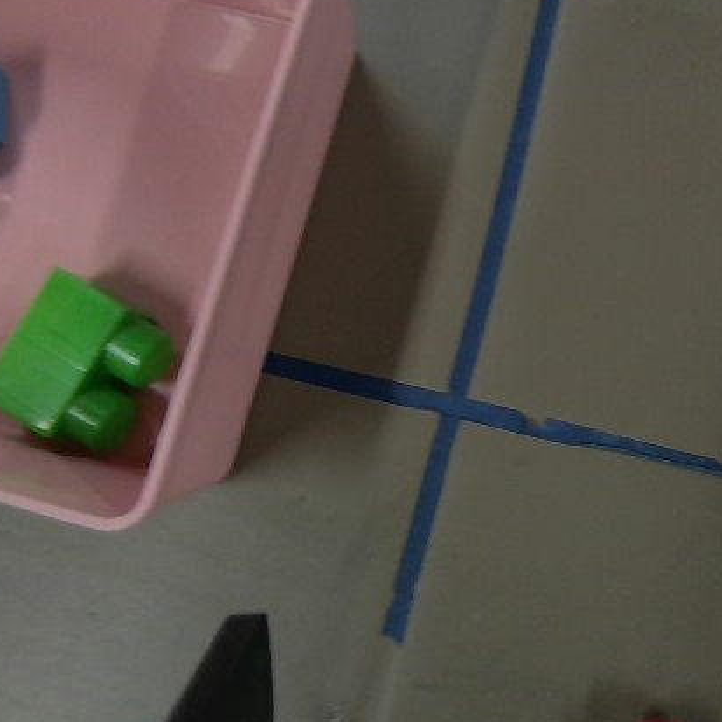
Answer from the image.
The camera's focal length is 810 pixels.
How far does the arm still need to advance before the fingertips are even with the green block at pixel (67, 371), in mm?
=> Approx. 183 millimeters.
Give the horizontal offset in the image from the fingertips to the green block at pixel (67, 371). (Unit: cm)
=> 17.4 centimeters to the left.
